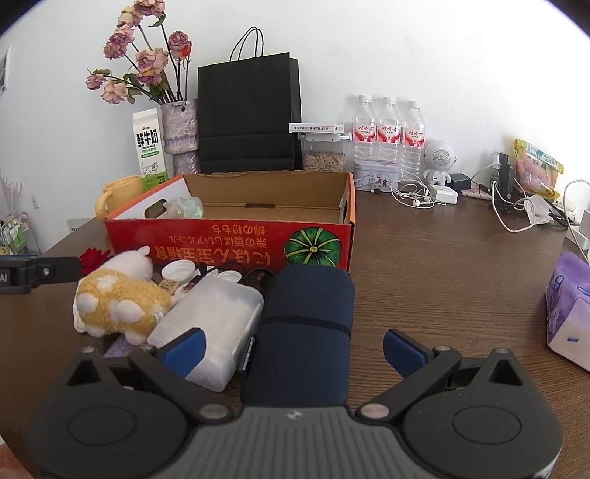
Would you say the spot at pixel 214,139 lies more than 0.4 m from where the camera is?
Yes.
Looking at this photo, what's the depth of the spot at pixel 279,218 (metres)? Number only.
0.453
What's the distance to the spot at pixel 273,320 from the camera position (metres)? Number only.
0.199
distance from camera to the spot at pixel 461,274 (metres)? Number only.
0.307
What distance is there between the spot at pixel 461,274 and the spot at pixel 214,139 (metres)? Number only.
0.618
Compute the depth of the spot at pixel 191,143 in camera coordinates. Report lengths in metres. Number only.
0.637
